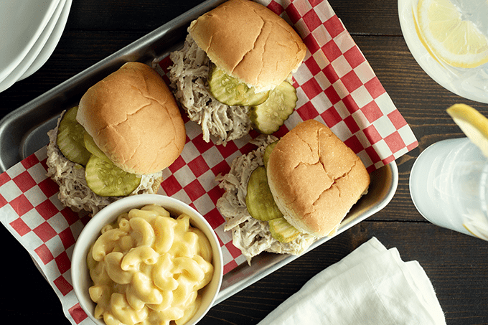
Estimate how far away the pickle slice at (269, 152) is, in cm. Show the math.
Edge pixels: (277, 140), (265, 167)
Physical size ≈ 2.6 cm
Apparent size = √((277 - 265)² + (167 - 140)²) = 30 px
Focal length ≈ 650 px
Distance from the camera = focal length · physical size / apparent size = 650 · 2.6 / 30 = 56.3 cm
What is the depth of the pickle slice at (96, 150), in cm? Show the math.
Edge pixels: (84, 131), (110, 162)
Physical size ≈ 3.3 cm
Apparent size = √((110 - 84)² + (162 - 131)²) = 40 px
Distance from the camera = focal length · physical size / apparent size = 650 · 3.3 / 40 = 53.6 cm
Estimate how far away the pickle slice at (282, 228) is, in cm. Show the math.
Edge pixels: (269, 220), (292, 240)
Physical size ≈ 2.7 cm
Apparent size = √((292 - 269)² + (240 - 220)²) = 30 px
Distance from the camera = focal length · physical size / apparent size = 650 · 2.7 / 30 = 58.5 cm
